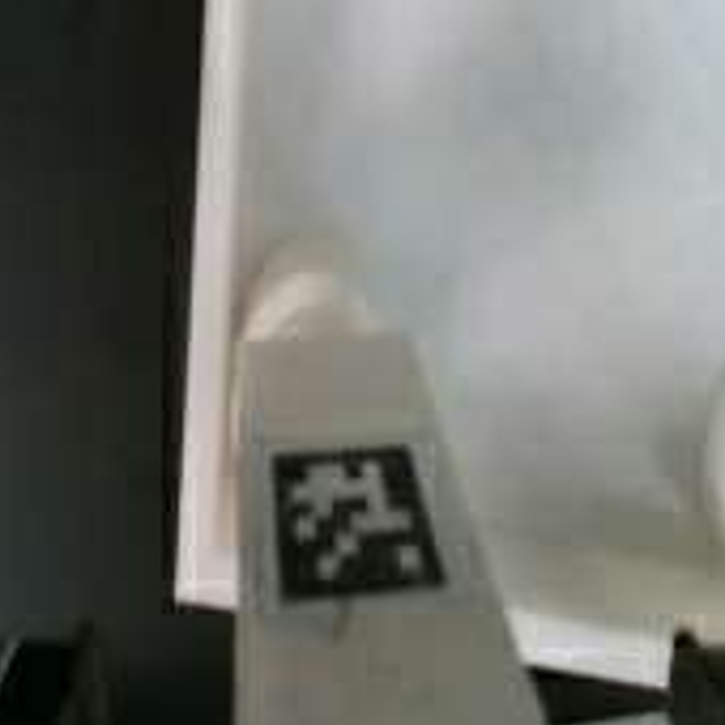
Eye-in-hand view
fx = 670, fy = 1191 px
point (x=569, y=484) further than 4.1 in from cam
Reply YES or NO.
YES

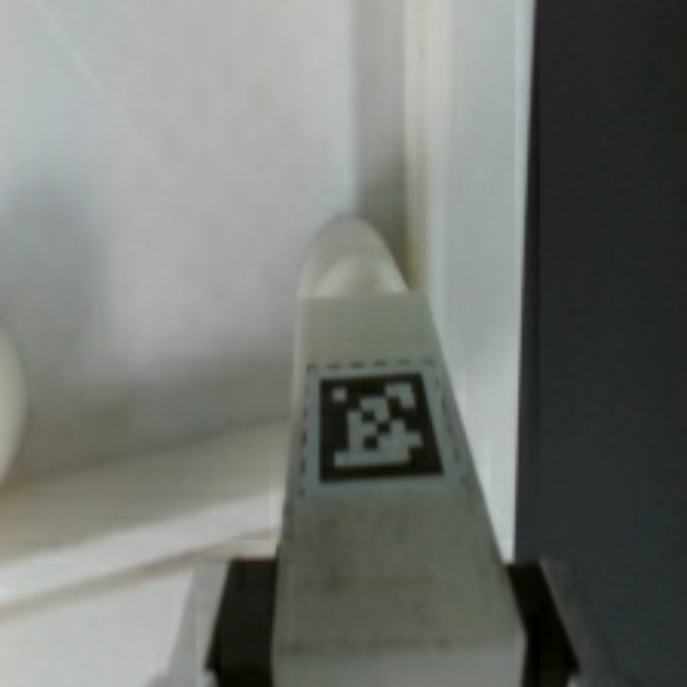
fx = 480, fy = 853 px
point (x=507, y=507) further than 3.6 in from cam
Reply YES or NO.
YES

